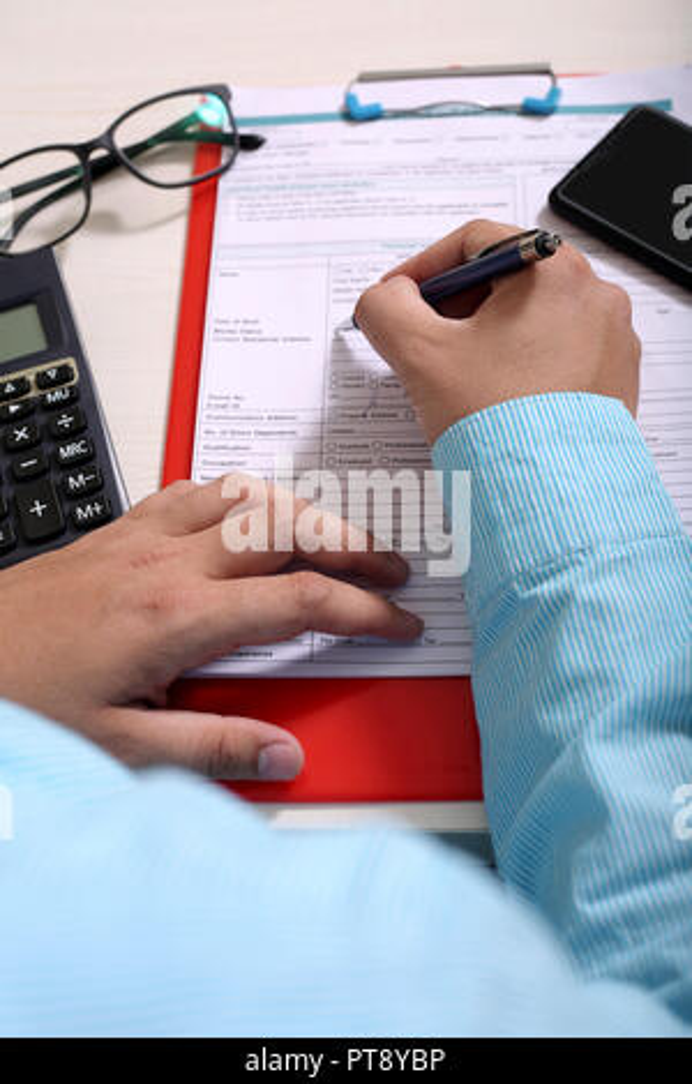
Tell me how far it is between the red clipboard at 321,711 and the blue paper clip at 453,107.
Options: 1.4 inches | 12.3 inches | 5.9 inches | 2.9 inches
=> 12.3 inches
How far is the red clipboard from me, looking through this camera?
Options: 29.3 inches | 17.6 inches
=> 17.6 inches
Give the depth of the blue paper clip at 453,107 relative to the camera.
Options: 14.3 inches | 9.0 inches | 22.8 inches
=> 22.8 inches
